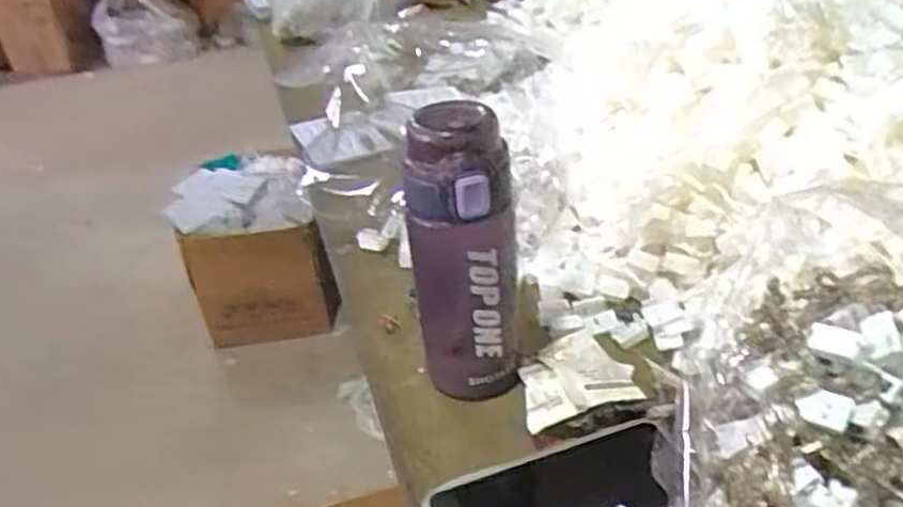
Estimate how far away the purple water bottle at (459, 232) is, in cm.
51.0
